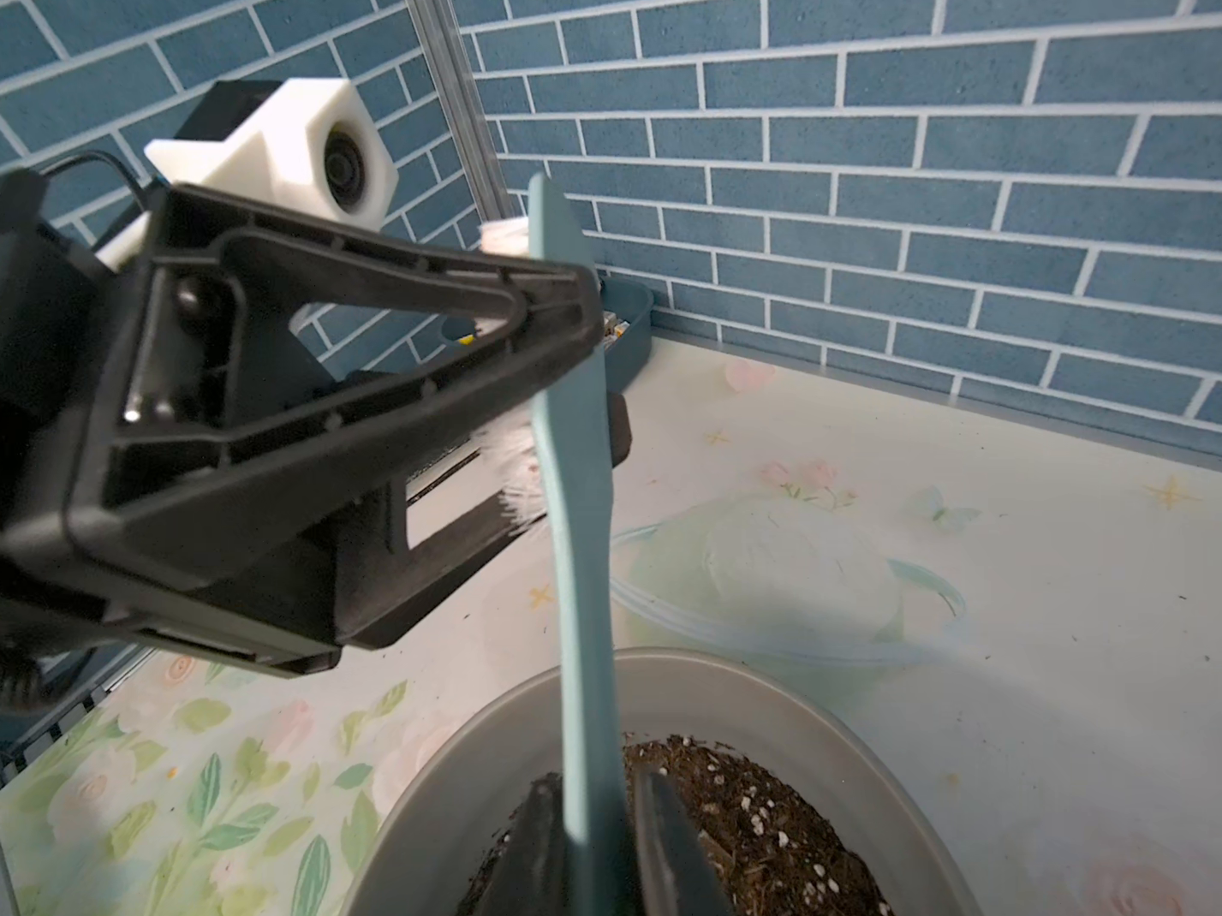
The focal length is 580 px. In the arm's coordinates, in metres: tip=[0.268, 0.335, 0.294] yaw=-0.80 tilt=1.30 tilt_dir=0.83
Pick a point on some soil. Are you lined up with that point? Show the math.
Soil: at (808, 904)
Spot straight below the gripper: (586, 796)
Gap right in the image ≈ 0.048 m
Gap up in the image ≈ 0.022 m, after correcting for the viewing angle (in raw pixels, the point is below the landing spot)
Image right, in the arm's axes = (cos(yaw), sin(yaw)) = (cos(-0.80), sin(-0.80)) = (0.697, -0.717)
Image up, in the arm's axes = (-sin(yaw), cos(yaw)) = (0.717, 0.697)
Move = gap right × image right + gap up × image up = 0.048 × (0.697, -0.717) + 0.022 × (0.717, 0.697) = (0.049, -0.019) m
New position = tip + move = (0.268, 0.335) + (0.049, -0.019) = (0.317, 0.316) m
Distance to move = √(0.049² + (-0.019)²) = 0.053 m
Lined up (within 0.02 m)? 0.053 ≥ 0.02, so no
